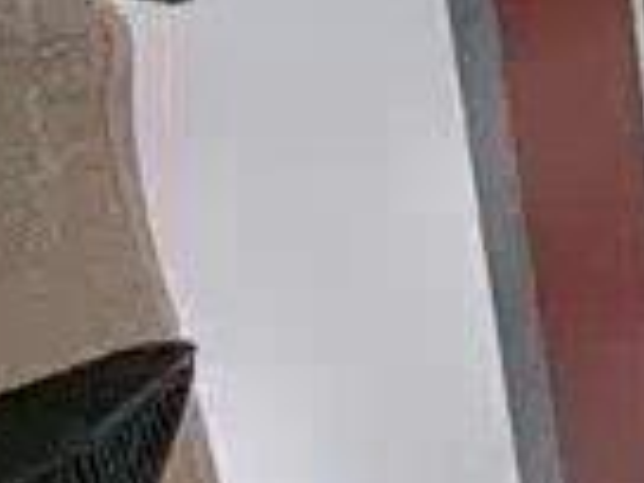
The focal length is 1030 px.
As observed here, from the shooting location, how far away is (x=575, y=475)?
2544 millimetres

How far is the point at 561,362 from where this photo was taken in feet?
8.095

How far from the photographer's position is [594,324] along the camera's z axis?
262.9 cm

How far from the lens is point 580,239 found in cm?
255.0

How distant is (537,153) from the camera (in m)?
2.343

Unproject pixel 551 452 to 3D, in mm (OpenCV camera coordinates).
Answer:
(543, 500, 2405)

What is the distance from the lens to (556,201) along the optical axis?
2.443 m

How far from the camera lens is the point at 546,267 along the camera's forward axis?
2.396 metres

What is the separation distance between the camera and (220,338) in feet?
1.169

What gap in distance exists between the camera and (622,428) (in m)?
2.802
